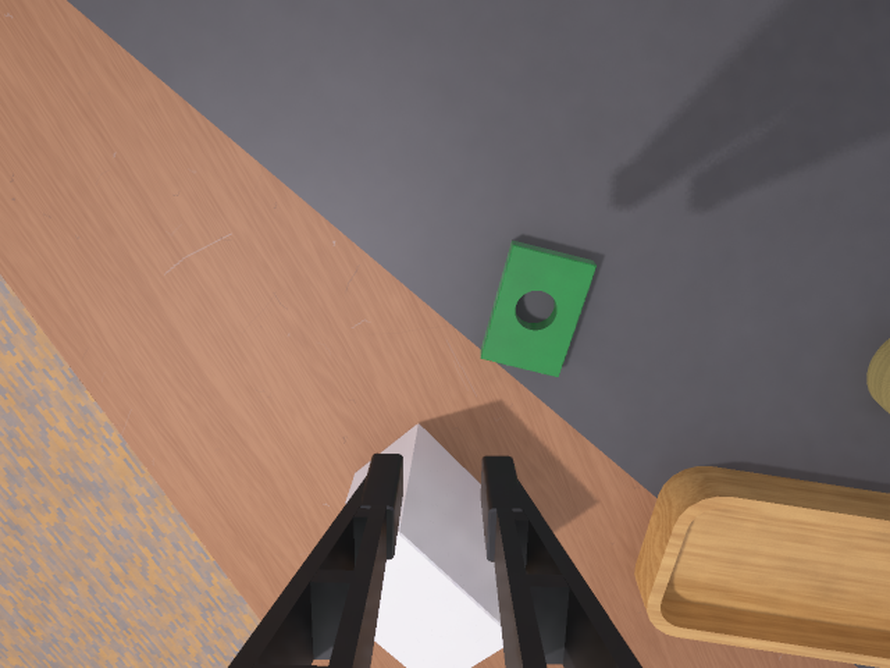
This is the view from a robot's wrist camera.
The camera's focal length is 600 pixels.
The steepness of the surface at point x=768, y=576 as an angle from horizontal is 0 deg.
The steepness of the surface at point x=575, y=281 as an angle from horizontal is 0 deg.
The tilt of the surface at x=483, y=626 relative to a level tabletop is 0 deg.
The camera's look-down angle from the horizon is 69 deg.
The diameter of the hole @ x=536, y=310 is 2.1 cm.
